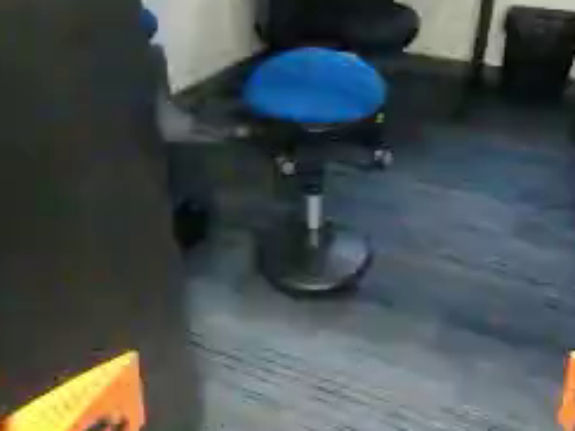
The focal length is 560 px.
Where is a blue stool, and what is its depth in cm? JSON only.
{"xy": [309, 97], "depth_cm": 121.5}
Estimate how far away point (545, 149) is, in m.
2.27
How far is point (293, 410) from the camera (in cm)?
119.3
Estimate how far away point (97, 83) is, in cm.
56.2
